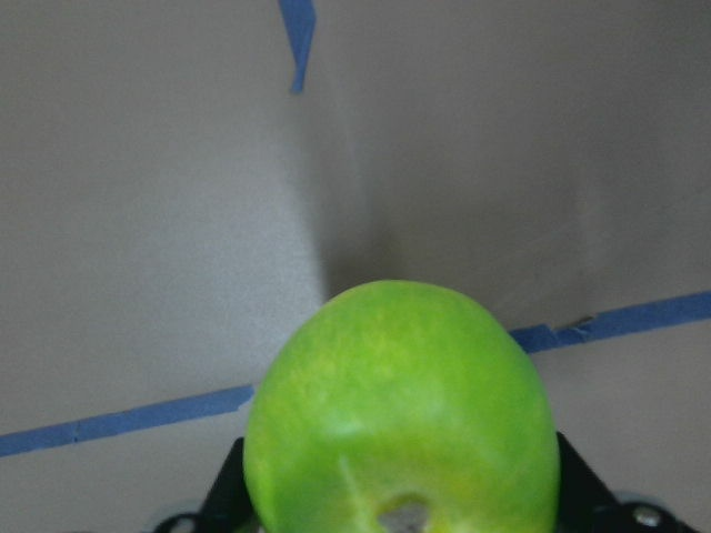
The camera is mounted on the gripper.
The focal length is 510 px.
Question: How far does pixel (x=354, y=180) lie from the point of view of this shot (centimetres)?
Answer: 17.0 cm from the camera.

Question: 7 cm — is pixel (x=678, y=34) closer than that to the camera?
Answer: no

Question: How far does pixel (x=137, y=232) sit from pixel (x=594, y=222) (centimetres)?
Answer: It comes to 15.7 cm.

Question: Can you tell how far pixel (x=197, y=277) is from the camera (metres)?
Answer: The camera is 0.187 m from pixel (x=197, y=277).

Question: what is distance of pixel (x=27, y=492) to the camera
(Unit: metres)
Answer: About 0.227 m.

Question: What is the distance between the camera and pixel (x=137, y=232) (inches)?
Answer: Its depth is about 7.3 in.

